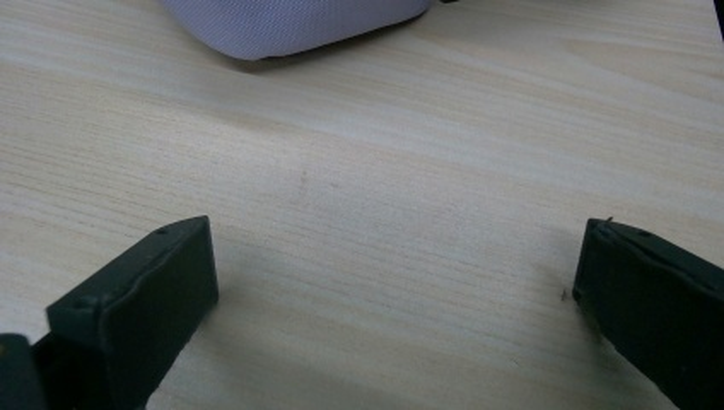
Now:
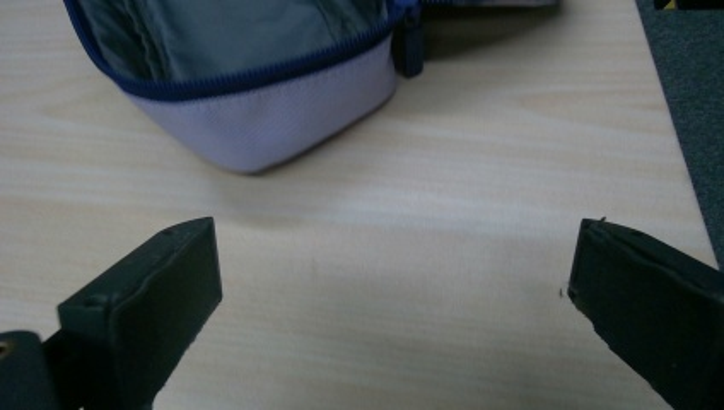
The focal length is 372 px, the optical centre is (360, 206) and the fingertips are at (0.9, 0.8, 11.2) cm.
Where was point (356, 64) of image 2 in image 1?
out of view
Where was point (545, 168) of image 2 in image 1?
[588, 118]
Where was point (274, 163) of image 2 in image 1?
[273, 56]
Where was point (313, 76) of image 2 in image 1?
out of view
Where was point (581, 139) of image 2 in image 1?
[631, 95]
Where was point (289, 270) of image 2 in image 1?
[273, 179]
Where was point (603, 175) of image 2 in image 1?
[652, 135]
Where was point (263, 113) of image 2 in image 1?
out of view
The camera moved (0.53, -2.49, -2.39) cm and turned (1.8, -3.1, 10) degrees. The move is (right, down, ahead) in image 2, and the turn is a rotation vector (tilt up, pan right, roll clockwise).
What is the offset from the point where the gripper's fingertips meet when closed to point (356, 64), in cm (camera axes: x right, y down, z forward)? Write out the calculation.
Match in image 1: out of view, so can't triangulate
Estimated depth ~ 14.1 cm
Right of the camera = (x - centre x) * depth / focal length = (356 - 360) * 14.1 / 372 = -0.2 cm
Down from the camera = (y - centre y) * depth / focal length = (64 - 206) * 14.1 / 372 = -5.4 cm
From the fingertips = (right, down, depth) - fingertips = (-0.2, -5.4, 14.1) - (0.9, 0.8, 11.2) = (-1.1, -6.2, 2.9) cm
If I closed now, would that point be between the fingertips? no
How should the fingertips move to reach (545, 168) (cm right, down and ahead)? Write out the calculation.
Match in image 1: (588, 118)
Lens distortion: small
With the camera's turn undone = (588, 118) rotated by (-1.8, 3.1, -10) degrees = (596, 87)
Shift in y = 87 - 168 = -81 px
Pixels from centre = 87 - 206 = -119 px
Depth = (focal length * move down - pixels from centre * move ahead) / shift = (372 * (-2.49) - (-119) * (-2.39)) / (-81) = (-926.28 - 284.41) / (-81) = -1210.69 / (-81) = 14.9 cm
Right of the camera = (x - centre x) * depth / focal length = (545 - 360) * 14.9 / 372 = 7.4 cm
Down from the camera = (y - centre y) * depth / focal length = (168 - 206) * 14.9 / 372 = -1.5 cm
From the fingertips = (right, down, depth) - fingertips = (7.4, -1.5, 14.9) - (0.9, 0.8, 11.2) = (6.5, -2.3, 3.7) cm
If I closed now, would that point be between the fingertips? no
